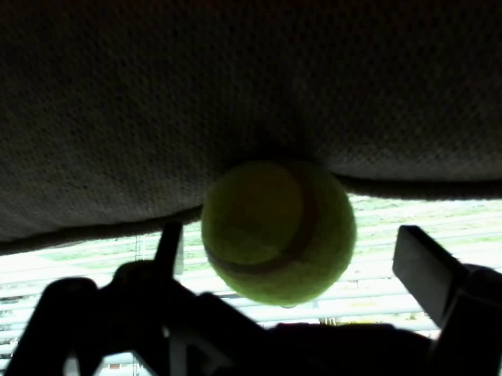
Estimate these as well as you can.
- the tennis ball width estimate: 5.8 centimetres
